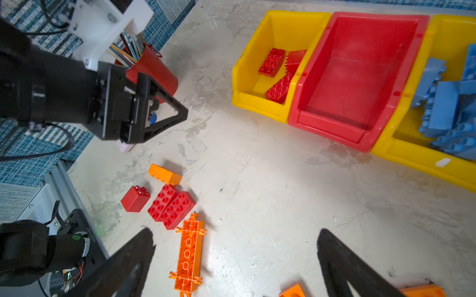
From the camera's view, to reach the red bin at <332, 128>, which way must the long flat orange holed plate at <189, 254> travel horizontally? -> right
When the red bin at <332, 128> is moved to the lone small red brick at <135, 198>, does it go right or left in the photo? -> left
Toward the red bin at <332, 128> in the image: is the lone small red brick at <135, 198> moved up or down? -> up
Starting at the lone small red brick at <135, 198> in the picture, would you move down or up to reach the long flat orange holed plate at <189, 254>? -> down
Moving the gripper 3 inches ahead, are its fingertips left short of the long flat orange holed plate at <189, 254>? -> yes
